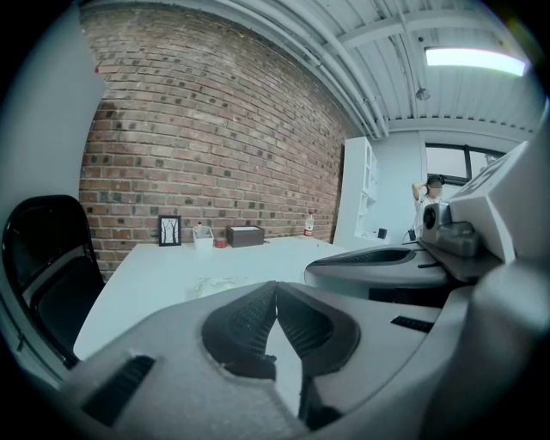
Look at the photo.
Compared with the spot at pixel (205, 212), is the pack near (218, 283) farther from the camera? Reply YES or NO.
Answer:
NO
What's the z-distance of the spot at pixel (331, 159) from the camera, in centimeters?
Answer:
130.8 centimeters
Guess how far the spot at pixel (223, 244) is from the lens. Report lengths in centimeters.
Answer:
63.3 centimeters
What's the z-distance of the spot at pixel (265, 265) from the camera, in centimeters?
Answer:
53.6 centimeters
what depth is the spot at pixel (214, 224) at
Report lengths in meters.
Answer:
0.699 meters
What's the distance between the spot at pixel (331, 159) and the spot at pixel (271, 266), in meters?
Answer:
1.323 meters
